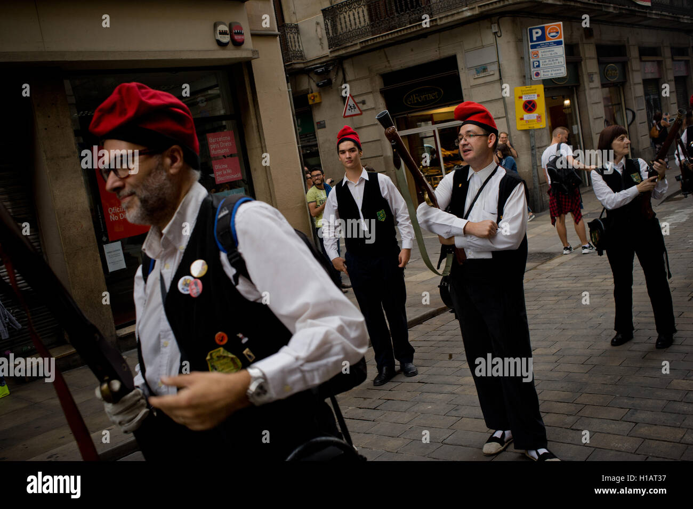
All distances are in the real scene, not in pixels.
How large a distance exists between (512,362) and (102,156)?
2617mm

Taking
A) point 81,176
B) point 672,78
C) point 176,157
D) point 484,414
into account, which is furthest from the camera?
point 672,78

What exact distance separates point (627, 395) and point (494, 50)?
14062 mm

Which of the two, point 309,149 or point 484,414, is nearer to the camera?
point 484,414

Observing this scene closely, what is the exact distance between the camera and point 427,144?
18.6 meters

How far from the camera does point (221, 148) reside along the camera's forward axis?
10.0 meters

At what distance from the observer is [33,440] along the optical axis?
535 cm

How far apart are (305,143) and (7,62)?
562 inches

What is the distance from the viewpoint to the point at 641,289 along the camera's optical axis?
7.20m

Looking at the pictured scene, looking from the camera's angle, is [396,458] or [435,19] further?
[435,19]

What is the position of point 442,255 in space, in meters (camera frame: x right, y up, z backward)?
(0.66, -0.01, -4.16)

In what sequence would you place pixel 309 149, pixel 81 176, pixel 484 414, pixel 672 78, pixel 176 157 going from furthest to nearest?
pixel 672 78, pixel 309 149, pixel 81 176, pixel 484 414, pixel 176 157

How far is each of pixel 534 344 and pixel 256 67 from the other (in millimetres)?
6638

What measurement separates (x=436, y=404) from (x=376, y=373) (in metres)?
1.32

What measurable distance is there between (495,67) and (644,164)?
12060mm

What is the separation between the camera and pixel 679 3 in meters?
27.8

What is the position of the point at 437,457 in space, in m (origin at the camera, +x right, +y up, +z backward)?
(0.60, -1.32, -3.95)

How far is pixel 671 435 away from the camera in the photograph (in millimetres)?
3680

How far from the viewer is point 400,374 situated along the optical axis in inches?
233

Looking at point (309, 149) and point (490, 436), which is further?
point (309, 149)

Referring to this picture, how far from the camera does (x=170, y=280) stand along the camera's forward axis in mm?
1844

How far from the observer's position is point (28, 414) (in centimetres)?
611

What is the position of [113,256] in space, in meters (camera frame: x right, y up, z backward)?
(-3.28, -0.03, -8.53)
